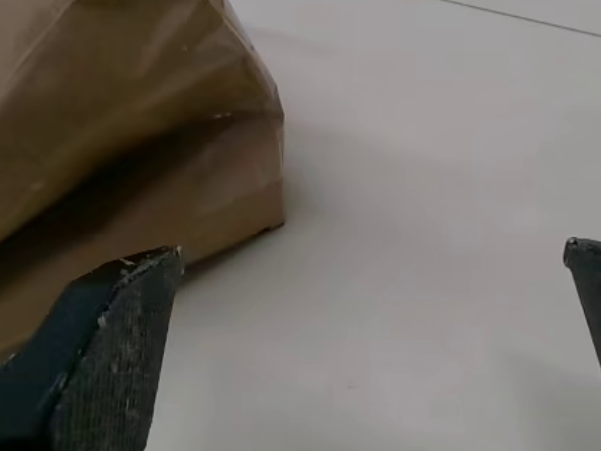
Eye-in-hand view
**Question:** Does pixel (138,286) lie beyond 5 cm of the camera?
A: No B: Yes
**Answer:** B: Yes

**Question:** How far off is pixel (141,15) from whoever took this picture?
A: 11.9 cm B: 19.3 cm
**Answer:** A: 11.9 cm

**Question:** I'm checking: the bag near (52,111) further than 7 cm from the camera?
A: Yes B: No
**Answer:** A: Yes

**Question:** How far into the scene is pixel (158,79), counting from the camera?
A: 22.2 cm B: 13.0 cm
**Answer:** B: 13.0 cm

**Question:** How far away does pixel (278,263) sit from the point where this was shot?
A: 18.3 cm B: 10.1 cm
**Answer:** A: 18.3 cm

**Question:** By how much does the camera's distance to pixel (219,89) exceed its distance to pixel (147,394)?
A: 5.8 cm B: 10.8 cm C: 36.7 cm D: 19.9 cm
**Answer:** A: 5.8 cm

